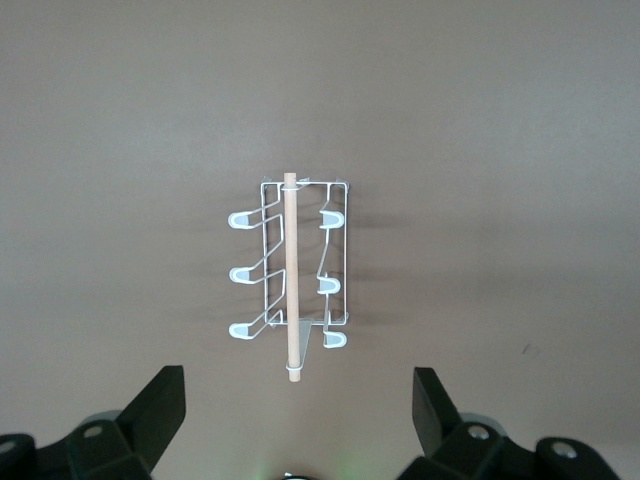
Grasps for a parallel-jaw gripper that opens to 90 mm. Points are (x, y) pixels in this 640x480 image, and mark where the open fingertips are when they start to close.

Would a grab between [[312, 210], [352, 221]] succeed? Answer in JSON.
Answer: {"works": true}

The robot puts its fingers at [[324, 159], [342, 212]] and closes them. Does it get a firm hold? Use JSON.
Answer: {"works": false, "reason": "finger_hits_object"}

